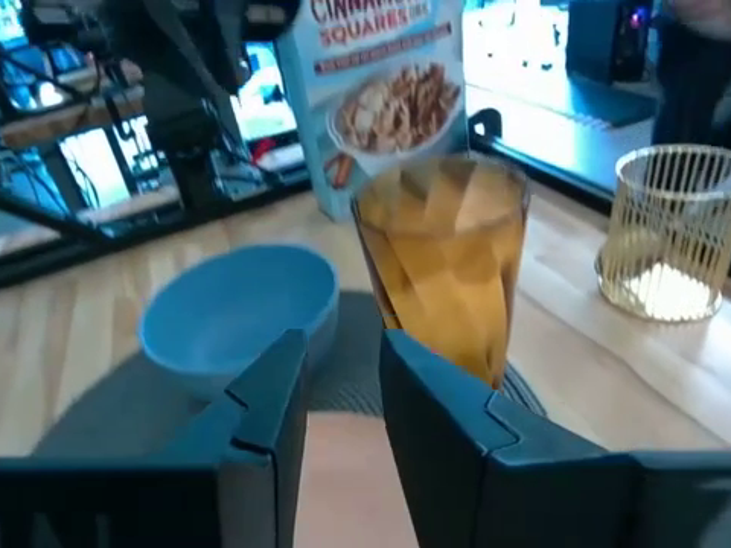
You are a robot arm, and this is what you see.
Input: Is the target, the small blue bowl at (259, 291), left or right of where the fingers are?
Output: left
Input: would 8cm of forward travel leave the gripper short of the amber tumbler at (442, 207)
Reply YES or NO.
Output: YES
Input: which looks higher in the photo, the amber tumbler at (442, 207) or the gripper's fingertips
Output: the amber tumbler at (442, 207)
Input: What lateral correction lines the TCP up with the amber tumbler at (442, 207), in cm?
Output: right: 6.6cm
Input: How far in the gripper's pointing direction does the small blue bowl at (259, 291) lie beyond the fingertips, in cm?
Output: 30.1cm
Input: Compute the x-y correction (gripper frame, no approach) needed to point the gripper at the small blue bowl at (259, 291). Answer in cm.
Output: left: 5.4cm, down: 10.9cm
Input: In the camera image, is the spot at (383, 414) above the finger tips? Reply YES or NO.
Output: NO
